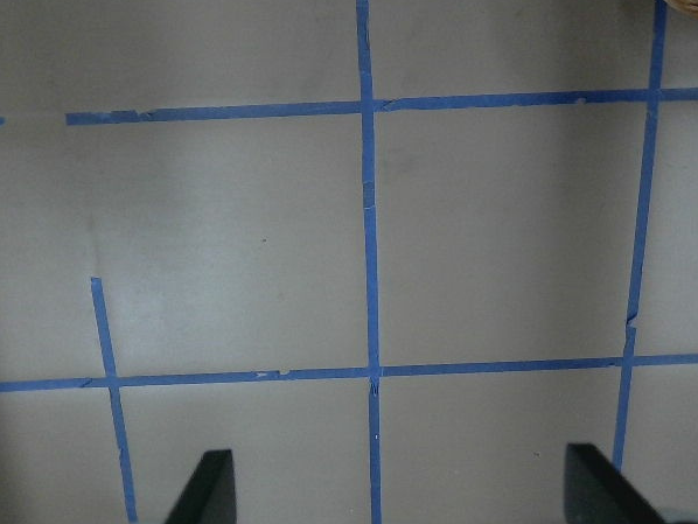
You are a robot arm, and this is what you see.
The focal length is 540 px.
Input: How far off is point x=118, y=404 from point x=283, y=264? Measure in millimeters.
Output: Roughly 212 mm
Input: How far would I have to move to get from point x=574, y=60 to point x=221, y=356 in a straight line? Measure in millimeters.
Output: Roughly 399 mm
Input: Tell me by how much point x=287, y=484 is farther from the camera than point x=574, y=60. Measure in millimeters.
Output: Roughly 101 mm
